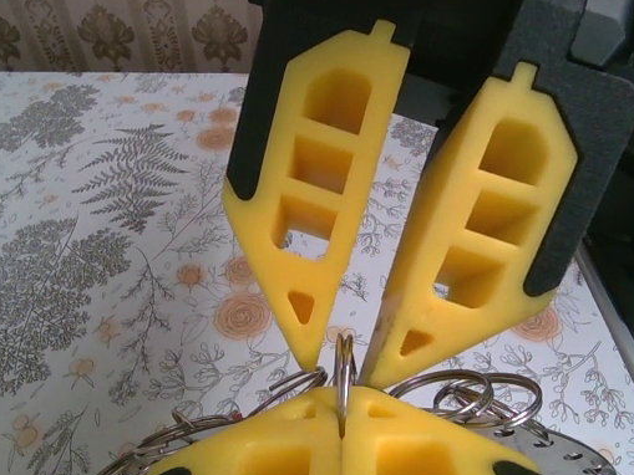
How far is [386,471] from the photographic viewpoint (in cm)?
7.2

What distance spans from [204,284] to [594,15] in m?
0.317

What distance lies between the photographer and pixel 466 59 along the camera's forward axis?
111mm

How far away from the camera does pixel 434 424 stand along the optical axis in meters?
0.074

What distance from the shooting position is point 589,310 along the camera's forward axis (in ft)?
1.117

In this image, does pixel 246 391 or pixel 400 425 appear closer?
pixel 400 425

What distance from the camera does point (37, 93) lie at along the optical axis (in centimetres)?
54.8

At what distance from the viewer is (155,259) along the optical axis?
37.7cm

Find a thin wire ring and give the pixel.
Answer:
(345,353)

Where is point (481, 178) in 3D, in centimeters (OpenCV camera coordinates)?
(2.9, -1.0, 8.4)

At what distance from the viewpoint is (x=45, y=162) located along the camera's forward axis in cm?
46.1

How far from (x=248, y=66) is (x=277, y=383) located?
0.464 m

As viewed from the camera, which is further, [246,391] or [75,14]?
[75,14]

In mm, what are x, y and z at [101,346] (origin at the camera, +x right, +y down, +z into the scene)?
(-142, 72, 324)

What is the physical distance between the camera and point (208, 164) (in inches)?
18.05

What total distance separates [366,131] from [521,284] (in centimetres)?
3.9

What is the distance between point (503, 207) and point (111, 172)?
43.0 cm

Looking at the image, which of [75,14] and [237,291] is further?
[75,14]
